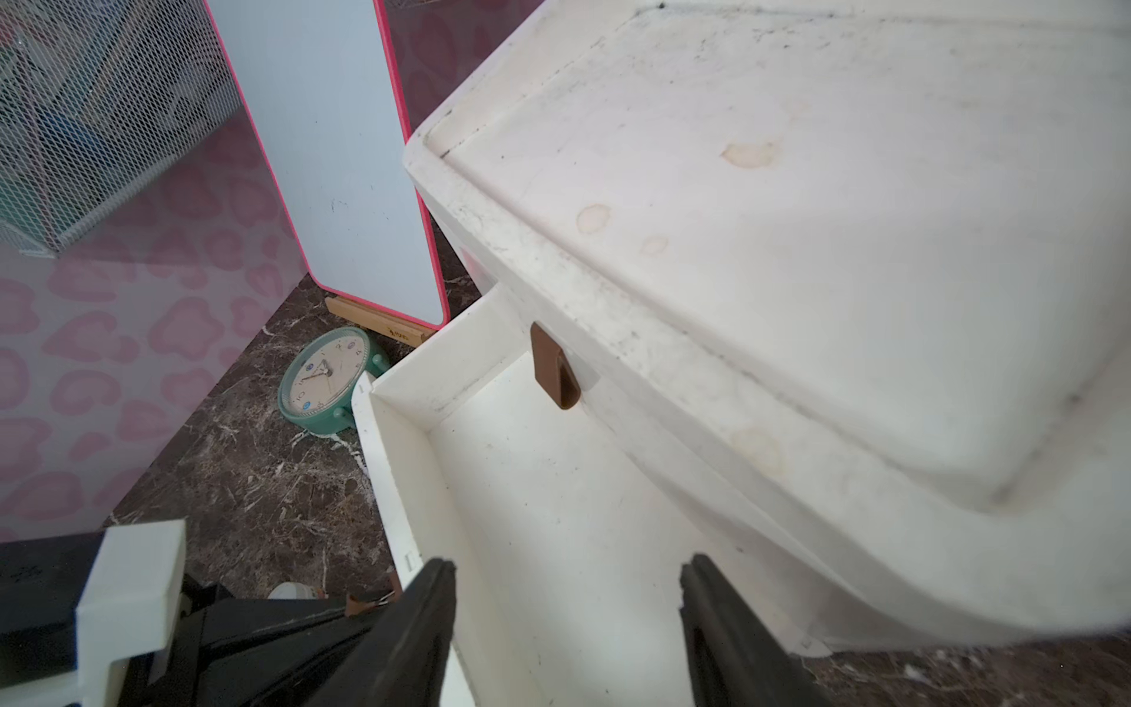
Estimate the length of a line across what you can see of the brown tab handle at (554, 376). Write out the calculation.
True size: about 3.8 cm
Endpoints: (531, 326), (569, 408)
Size in pixels = sqrt((569 - 531)^2 + (408 - 326)^2) = 90 px
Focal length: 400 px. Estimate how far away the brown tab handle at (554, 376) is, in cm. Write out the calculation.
Depth = focal length * true size / size in pixels = 400 * 3.8 / 90 = 16.9 cm
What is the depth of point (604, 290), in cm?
11.1
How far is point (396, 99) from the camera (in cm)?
31.6
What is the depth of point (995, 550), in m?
0.060
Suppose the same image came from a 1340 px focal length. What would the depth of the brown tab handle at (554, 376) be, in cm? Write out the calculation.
Depth = focal length * true size / size in pixels = 1340 * 3.8 / 90 = 56.6 cm
